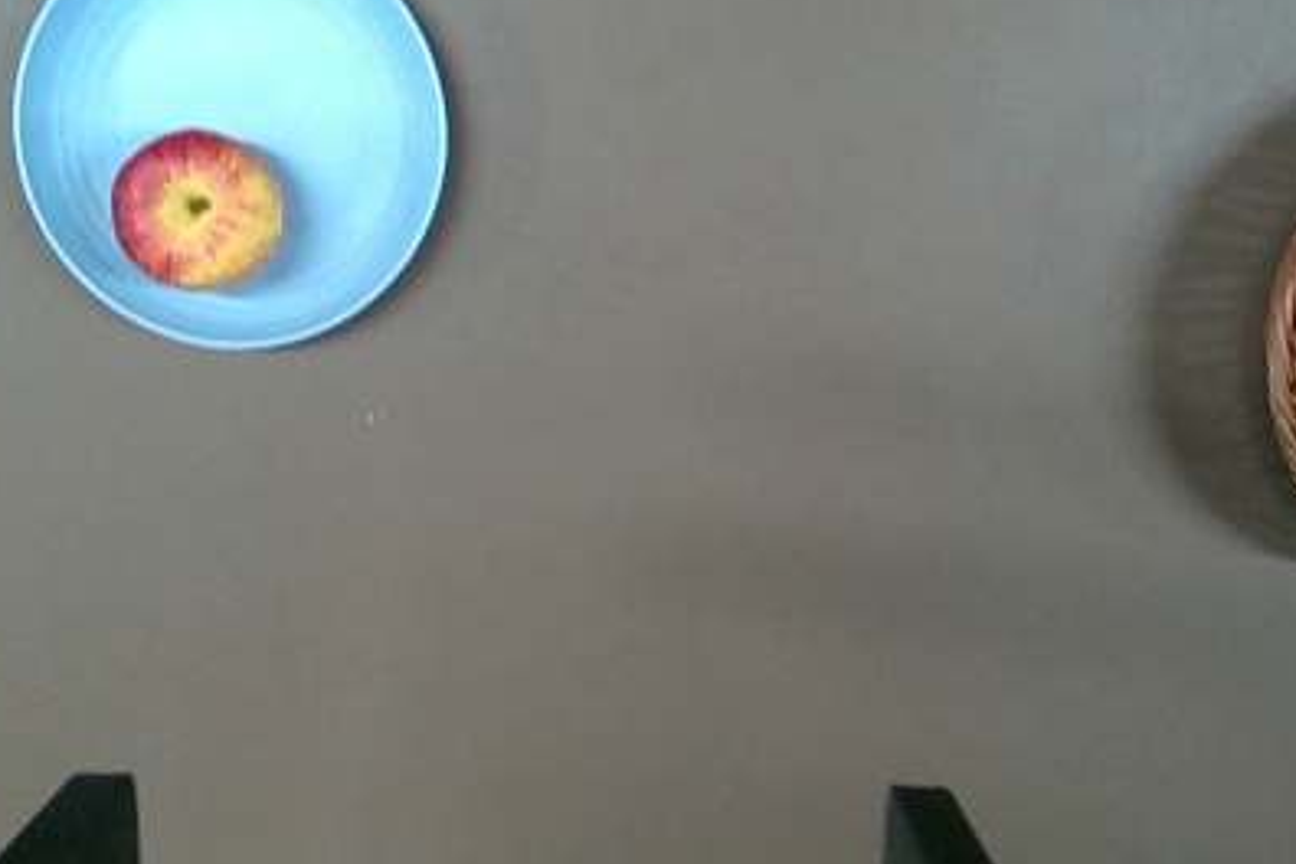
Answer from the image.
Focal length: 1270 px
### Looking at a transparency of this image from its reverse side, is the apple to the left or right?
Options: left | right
right

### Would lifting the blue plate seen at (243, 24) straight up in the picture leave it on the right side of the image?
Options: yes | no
no

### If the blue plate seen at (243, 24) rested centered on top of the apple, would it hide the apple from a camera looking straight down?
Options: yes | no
yes

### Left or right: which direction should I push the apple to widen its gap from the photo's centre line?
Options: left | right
left

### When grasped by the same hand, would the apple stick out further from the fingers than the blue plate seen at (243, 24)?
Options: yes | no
no

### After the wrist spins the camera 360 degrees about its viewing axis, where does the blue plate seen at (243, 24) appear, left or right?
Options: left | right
left

